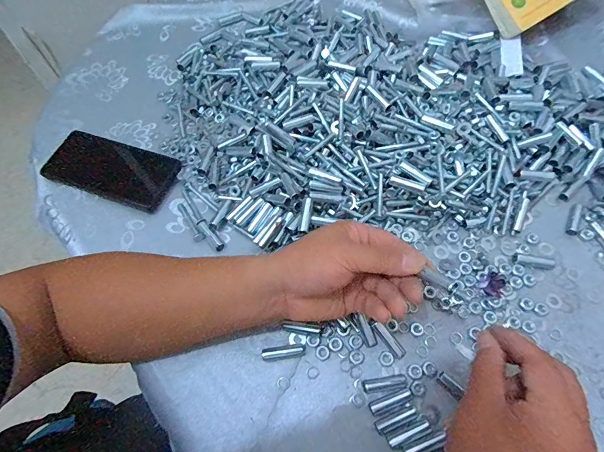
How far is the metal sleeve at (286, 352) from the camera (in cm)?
34.6
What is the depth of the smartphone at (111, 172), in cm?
45.0
